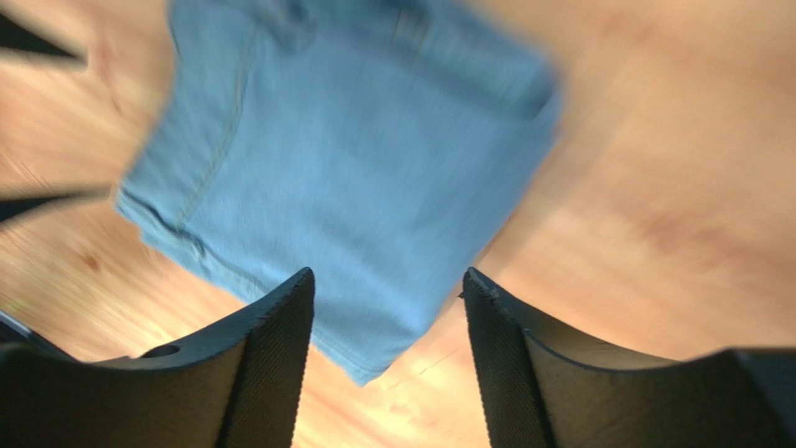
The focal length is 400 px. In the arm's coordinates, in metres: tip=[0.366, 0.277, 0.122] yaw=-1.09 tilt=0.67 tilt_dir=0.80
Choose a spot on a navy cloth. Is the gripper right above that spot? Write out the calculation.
Navy cloth: at (349, 145)
Spot straight below the gripper: (429, 216)
Error right in the picture ≈ -0.045 m
Error up in the picture ≈ 0.041 m
Picture right, in the arm's axes = (cos(yaw), sin(yaw)) = (cos(-1.09), sin(-1.09)) = (0.462, -0.887)
Picture up, in the arm's axes = (-sin(yaw), cos(yaw)) = (0.887, 0.462)
Move = error right × picture right + error up × picture up = -0.045 × (0.462, -0.887) + 0.041 × (0.887, 0.462) = (0.016, 0.059) m
New position = tip + move = (0.366, 0.277) + (0.016, 0.059) = (0.382, 0.336) m
Distance to move = √(0.016² + 0.059²) = 0.061 m
Lined up (within 0.02 m)? 0.061 ≥ 0.02, so no
